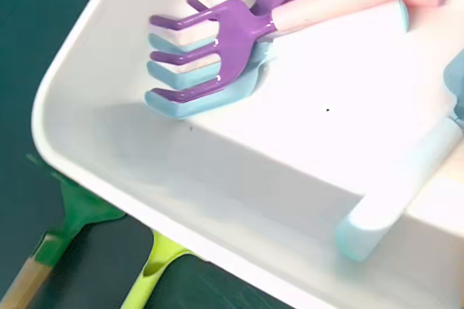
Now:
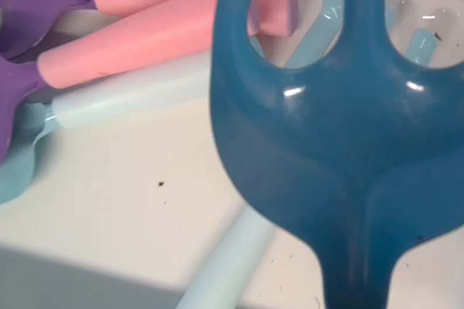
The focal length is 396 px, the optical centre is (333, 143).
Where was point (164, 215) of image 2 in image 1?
[326, 129]
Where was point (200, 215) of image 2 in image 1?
[351, 132]
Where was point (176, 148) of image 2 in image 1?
[341, 87]
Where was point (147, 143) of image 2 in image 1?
[323, 82]
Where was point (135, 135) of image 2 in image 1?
[316, 77]
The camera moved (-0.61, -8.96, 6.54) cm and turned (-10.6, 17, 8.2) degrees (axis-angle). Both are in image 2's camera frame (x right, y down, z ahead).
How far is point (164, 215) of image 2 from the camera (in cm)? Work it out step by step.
Same point in image 1: (326, 129)
Lens distortion: small, but non-square pixels can throw off triangulation
Estimated depth ~ 20.5 cm
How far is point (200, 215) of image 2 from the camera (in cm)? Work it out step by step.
Same point in image 1: (351, 132)
Lens distortion: small, but non-square pixels can throw off triangulation
Estimated depth ~ 20.6 cm
